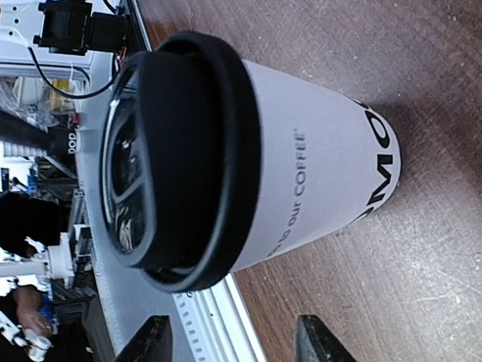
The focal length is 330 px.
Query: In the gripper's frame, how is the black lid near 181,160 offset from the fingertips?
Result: left by 12 millimeters, up by 54 millimeters, forward by 9 millimeters
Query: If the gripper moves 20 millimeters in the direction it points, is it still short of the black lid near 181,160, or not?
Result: no
